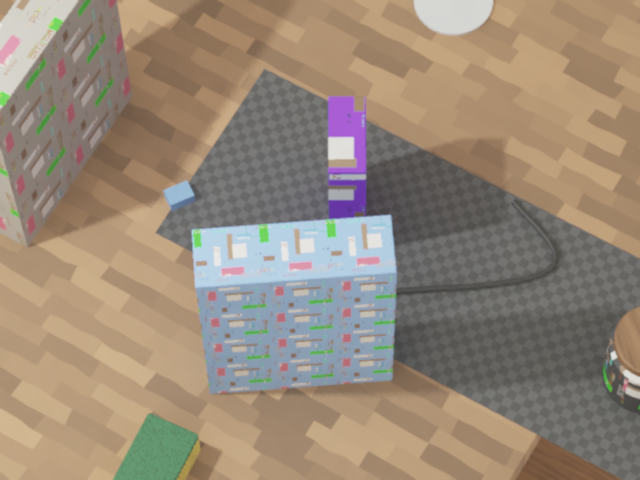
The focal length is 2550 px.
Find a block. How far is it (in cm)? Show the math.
Location: (179, 195)
Edge pixels: (167, 200), (191, 190)
Apparent size = sqrt((191 - 167)^2 + (200 - 190)^2) = 26 px
Physical size: about 2.7 cm
Distance from the camera = focal length * physical size / apparent size = 2550 * 2.7 / 26 = 264.8 cm
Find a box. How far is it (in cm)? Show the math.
Location: (296, 303)
Edge pixels: (199, 312), (395, 297)
Apparent size = sqrt((395 - 199)^2 + (312 - 297)^2) = 197 px
Physical size: about 18.4 cm
Distance from the camera = focal length * physical size / apparent size = 2550 * 18.4 / 197 = 238.2 cm
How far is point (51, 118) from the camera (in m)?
2.52
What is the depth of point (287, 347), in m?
2.47
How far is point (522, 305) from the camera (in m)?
2.60
